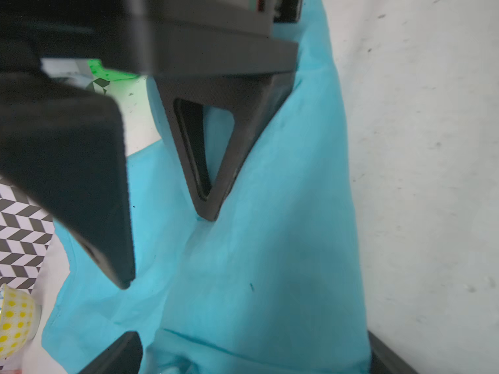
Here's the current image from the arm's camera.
After a 30 centimeters push forward along its pointing axis, is the end effector still shy of the patterned bowl at pixel (11,326)?

No

Does the end effector need a leftward or rightward shift to align with the patterned bowl at pixel (11,326)?

Left

